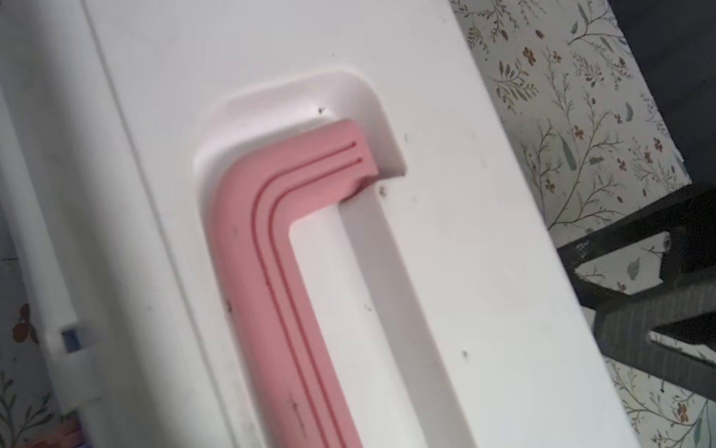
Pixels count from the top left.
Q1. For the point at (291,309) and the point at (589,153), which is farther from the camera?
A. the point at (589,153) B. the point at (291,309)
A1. A.

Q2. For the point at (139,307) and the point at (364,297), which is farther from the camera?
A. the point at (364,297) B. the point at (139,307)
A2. A.

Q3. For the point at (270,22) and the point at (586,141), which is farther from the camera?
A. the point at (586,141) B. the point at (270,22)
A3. A.

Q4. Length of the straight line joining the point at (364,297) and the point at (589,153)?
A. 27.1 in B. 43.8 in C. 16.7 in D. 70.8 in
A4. C.

